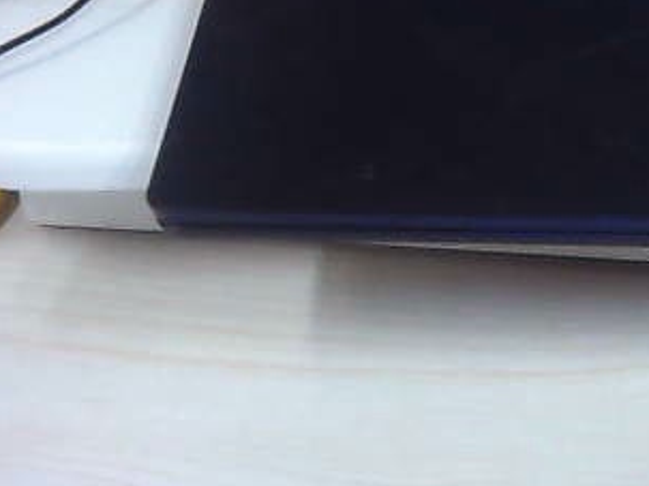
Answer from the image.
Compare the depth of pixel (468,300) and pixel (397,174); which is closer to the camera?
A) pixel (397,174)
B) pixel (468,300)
A
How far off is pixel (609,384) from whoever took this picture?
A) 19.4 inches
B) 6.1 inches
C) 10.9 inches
C
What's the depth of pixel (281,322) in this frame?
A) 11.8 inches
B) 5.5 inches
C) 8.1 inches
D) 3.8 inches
A
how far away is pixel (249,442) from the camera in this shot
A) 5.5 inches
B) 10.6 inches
B
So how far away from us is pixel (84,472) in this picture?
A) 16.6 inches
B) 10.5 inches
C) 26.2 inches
B
